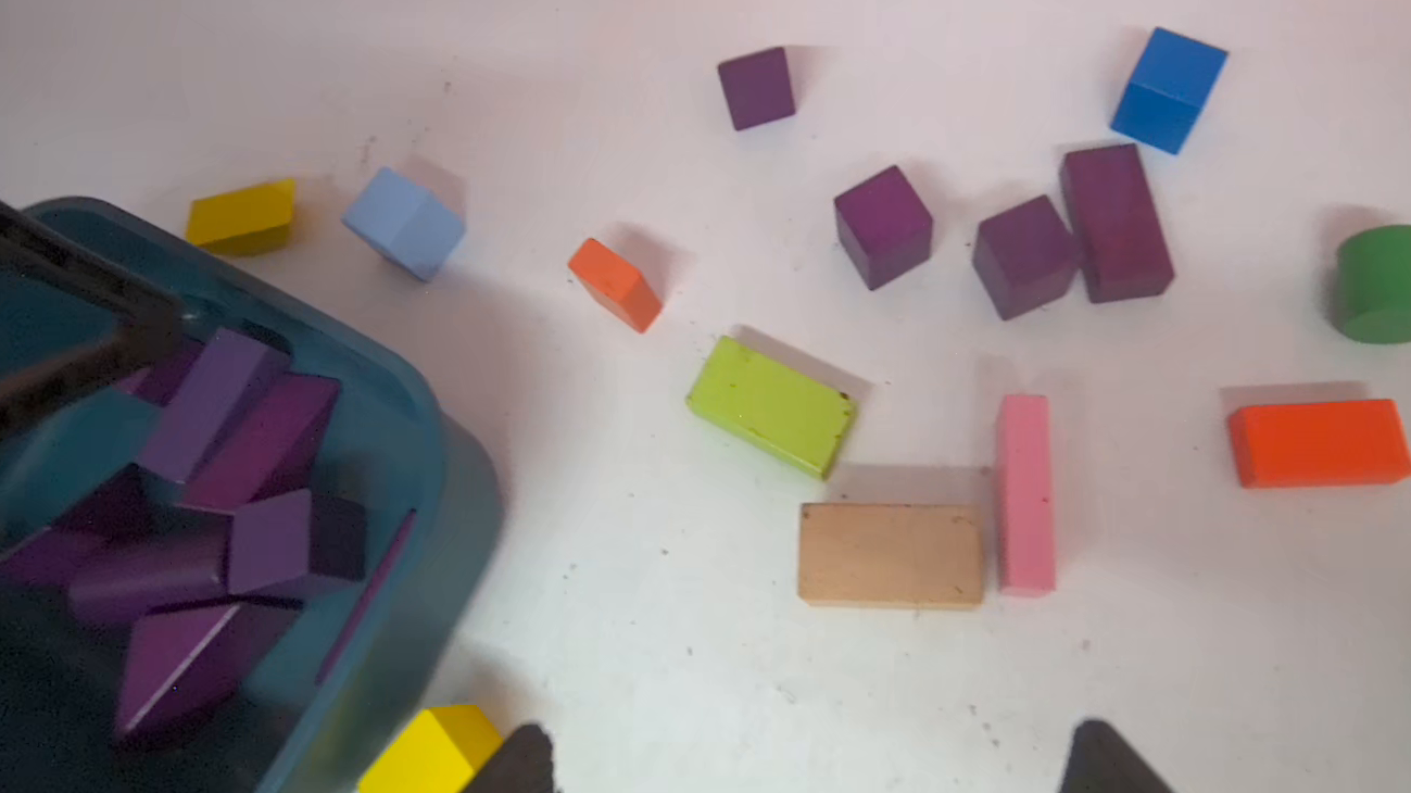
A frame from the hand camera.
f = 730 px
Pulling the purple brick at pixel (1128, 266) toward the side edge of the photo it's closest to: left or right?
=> right
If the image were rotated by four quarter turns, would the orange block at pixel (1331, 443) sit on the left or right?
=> right
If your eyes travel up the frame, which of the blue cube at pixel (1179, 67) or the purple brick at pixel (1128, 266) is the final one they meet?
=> the blue cube
